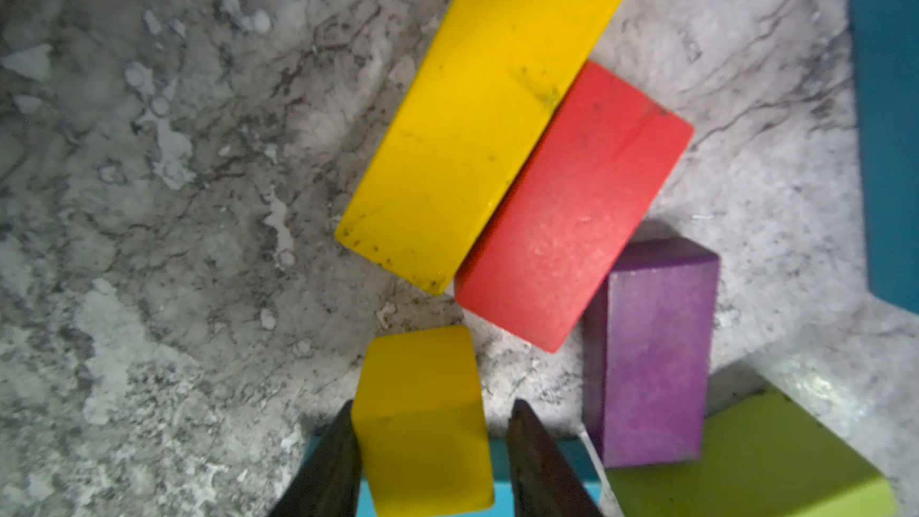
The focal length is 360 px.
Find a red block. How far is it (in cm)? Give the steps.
Position in the image: (570, 206)
Edge pixels: (517, 177), (626, 245)
Span in the image = sqrt((626 - 517)^2 + (245 - 177)^2) = 128 px
Physical span: about 3.0 cm
Depth = focal length * physical span / span in the image = 360 * 3.0 / 128 = 8.4 cm
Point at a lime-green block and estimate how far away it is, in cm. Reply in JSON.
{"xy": [745, 464], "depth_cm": 9.6}
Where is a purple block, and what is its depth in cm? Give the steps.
Position in the image: (648, 355)
Edge pixels: (633, 466), (655, 239)
Span in the image = sqrt((655 - 633)^2 + (466 - 239)^2) = 228 px
Physical span: about 6.0 cm
Depth = focal length * physical span / span in the image = 360 * 6.0 / 228 = 9.5 cm
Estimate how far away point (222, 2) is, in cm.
8.0
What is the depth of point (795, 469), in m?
0.090
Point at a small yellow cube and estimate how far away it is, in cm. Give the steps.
Position in the image: (422, 420)
Edge pixels: (355, 434), (484, 416)
Span in the image = sqrt((484 - 355)^2 + (434 - 416)^2) = 130 px
Physical span: about 2.8 cm
Depth = focal length * physical span / span in the image = 360 * 2.8 / 130 = 7.8 cm
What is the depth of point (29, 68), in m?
0.083
